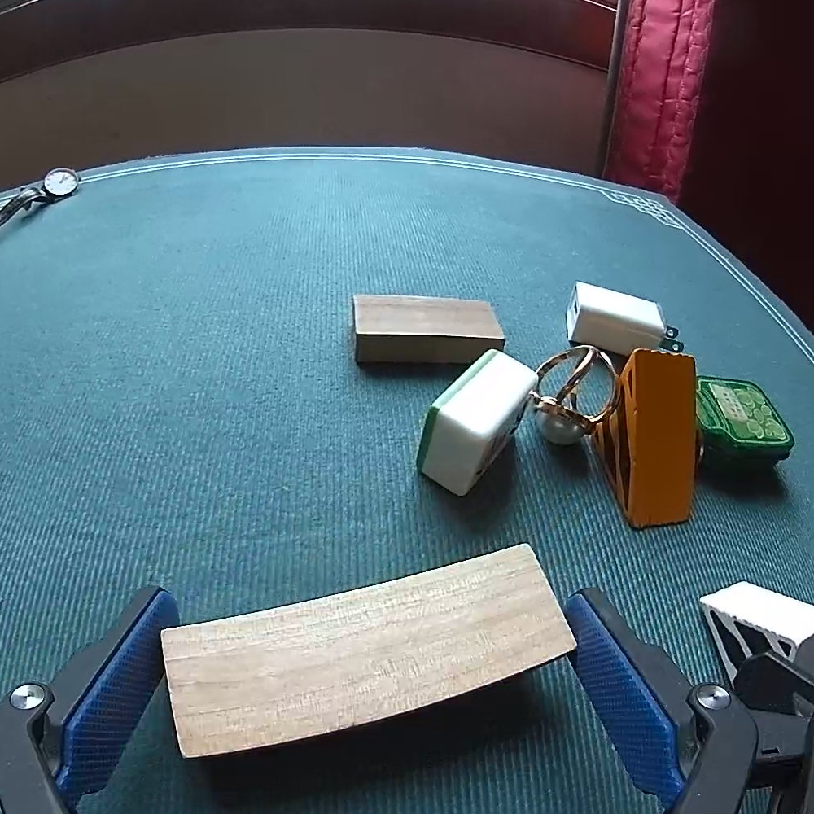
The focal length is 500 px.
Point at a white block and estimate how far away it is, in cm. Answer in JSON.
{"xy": [478, 413], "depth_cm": 13.7}
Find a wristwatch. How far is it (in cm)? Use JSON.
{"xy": [62, 181], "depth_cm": 31.5}
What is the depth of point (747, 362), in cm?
22.8
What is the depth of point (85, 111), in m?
0.485
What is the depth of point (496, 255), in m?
0.265
